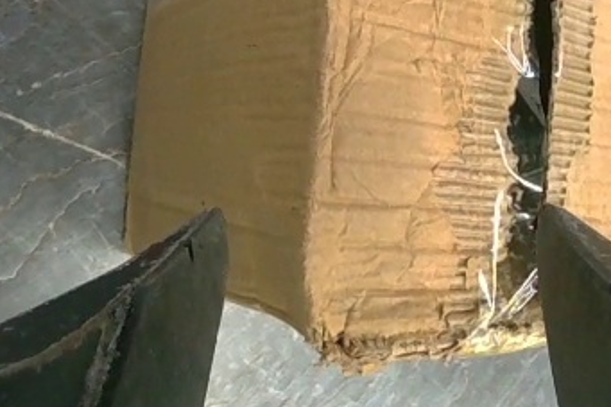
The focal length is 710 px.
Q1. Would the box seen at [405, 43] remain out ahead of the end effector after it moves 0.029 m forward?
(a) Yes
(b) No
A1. a

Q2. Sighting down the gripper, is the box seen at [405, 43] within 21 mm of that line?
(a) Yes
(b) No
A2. a

